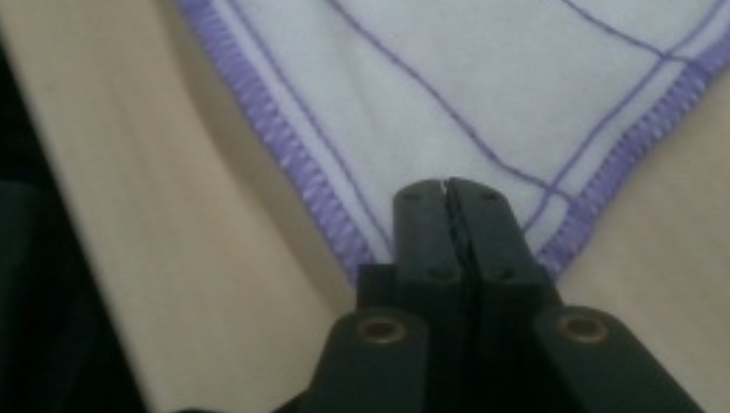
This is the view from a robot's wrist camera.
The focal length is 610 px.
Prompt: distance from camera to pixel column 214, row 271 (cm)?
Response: That's 12.7 cm.

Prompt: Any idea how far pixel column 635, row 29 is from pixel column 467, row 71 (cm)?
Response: The distance is about 4.3 cm.

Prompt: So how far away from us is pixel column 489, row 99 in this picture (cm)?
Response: Estimated at 12.8 cm.

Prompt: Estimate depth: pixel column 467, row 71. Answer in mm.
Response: Somewhere near 132 mm.

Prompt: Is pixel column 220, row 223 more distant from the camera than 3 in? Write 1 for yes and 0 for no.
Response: 1

